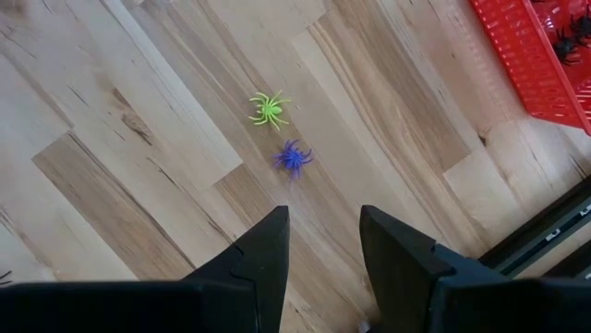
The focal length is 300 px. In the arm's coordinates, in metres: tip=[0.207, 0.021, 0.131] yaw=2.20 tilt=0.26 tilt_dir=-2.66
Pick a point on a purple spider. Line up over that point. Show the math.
Purple spider: pixel (292, 156)
Where the gripper would land: (306, 170)
Offset right in the image ≈ -0.011 m
Offset up in the image ≈ 0.012 m
Image right, in the arm's axes = (cos(yaw), sin(yaw)) = (cos(2.20), sin(2.20)) = (-0.589, 0.808)
Image up, in the arm's axes = (-sin(yaw), cos(yaw)) = (-0.808, -0.589)
Move = offset right * image right + offset up * image up = -0.011 * (-0.589, 0.808) + 0.012 * (-0.808, -0.589) = (-0.003, -0.016) m
Goal = tip + move = (0.207, 0.021) + (-0.003, -0.016) = (0.204, 0.005) m
Length of the move = sqrt((-0.003)^2 + (-0.016)^2) = 0.016 m
Lined up to begin with (within 0.02 m)? 0.016 < 0.02, so yes
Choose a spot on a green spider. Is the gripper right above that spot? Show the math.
Green spider: pixel (270, 110)
Where the gripper would land: (306, 170)
Offset right in the image ≈ -0.029 m
Offset up in the image ≈ 0.050 m
Image right, in the arm's axes = (cos(yaw), sin(yaw)) = (cos(2.20), sin(2.20)) = (-0.589, 0.808)
Image up, in the arm's axes = (-sin(yaw), cos(yaw)) = (-0.808, -0.589)
Move = offset right * image right + offset up * image up = -0.029 * (-0.589, 0.808) + 0.050 * (-0.808, -0.589) = (-0.023, -0.053) m
Goal = tip + move = (0.207, 0.021) + (-0.023, -0.053) = (0.184, -0.032) m
Length of the move = sqrt((-0.023)^2 + (-0.053)^2) = 0.058 m
Lined up (within 0.02 m)? 0.058 >= 0.02, so no
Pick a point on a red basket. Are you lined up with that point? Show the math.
Red basket: pixel (522, 22)
Where the gripper would land: (306, 170)
Offset right in the image ≈ 0.152 m
Offset up in the image ≈ 0.110 m
Image right, in the arm's axes = (cos(yaw), sin(yaw)) = (cos(2.20), sin(2.20)) = (-0.589, 0.808)
Image up, in the arm's axes = (-sin(yaw), cos(yaw)) = (-0.808, -0.589)
Move = offset right * image right + offset up * image up = 0.152 * (-0.589, 0.808) + 0.110 * (-0.808, -0.589) = (-0.178, 0.058) m
Goal = tip + move = (0.207, 0.021) + (-0.178, 0.058) = (0.029, 0.079) m
Length of the move = sqrt((-0.178)^2 + 0.058^2) = 0.187 m
Lined up (within 0.02 m)? 0.187 >= 0.02, so no
